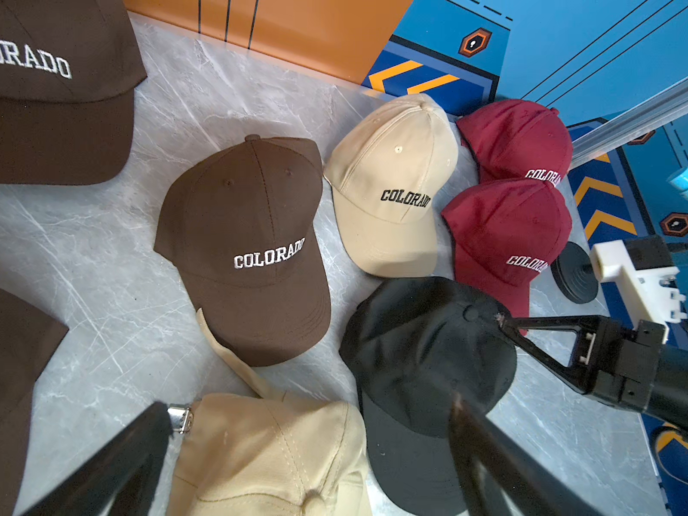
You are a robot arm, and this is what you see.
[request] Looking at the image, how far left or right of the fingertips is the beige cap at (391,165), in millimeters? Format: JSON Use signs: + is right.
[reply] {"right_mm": 101}
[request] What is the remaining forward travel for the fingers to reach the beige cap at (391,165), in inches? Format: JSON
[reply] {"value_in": 12.3}
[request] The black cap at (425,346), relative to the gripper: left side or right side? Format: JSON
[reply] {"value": "right"}
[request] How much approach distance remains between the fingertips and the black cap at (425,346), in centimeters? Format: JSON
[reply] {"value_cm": 16.2}
